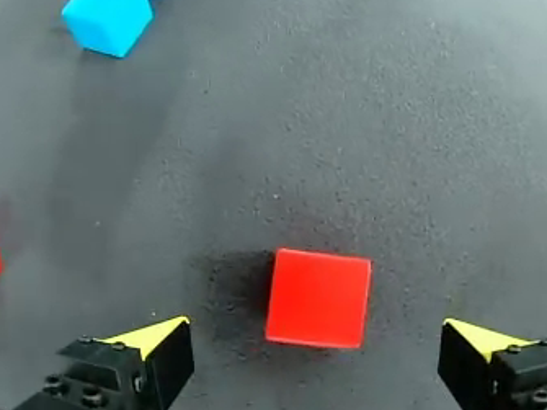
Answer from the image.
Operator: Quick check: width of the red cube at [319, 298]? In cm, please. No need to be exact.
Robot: To fit around the red cube at [319, 298], the fingers should spread 3 cm.
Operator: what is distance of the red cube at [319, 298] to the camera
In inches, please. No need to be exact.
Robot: The red cube at [319, 298] appears at a camera distance of 4 in.
